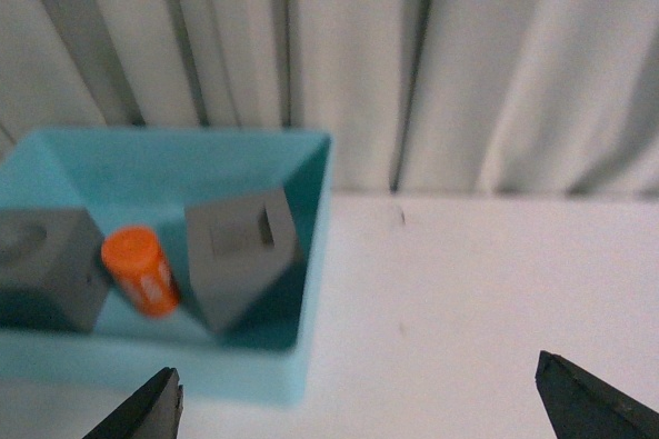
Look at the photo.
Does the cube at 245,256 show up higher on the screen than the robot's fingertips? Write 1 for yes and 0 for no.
1
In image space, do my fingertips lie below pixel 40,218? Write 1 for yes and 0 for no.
1
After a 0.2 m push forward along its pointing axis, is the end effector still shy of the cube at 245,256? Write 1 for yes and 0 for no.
1
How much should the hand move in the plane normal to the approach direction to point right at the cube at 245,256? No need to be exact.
0.06 m left; 0.10 m down
